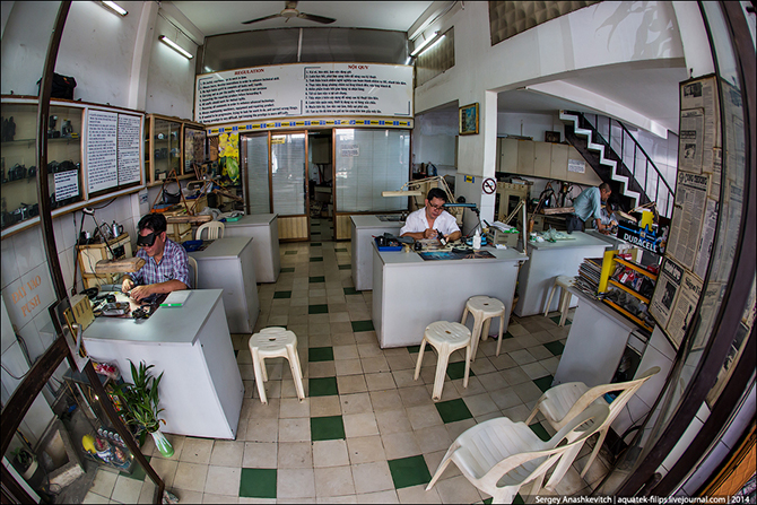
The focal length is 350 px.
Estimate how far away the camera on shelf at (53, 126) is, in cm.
256.8
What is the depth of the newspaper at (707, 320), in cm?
160.9
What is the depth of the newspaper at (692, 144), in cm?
176.3
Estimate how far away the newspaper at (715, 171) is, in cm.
161.3
